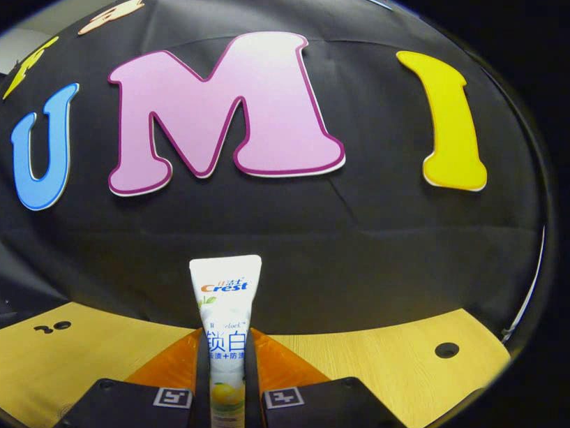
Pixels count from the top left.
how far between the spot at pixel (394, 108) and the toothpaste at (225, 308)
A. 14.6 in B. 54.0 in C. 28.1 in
A.
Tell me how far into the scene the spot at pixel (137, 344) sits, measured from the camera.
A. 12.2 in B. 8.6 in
A.
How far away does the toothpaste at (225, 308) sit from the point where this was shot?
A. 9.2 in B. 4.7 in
B.
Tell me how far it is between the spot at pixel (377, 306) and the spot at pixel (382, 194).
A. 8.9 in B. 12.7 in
A.
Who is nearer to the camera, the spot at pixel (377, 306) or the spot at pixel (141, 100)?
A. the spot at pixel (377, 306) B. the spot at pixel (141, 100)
B.
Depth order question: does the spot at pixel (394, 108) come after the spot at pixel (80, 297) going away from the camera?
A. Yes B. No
B.
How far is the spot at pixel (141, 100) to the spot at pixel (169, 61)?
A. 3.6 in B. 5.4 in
A.
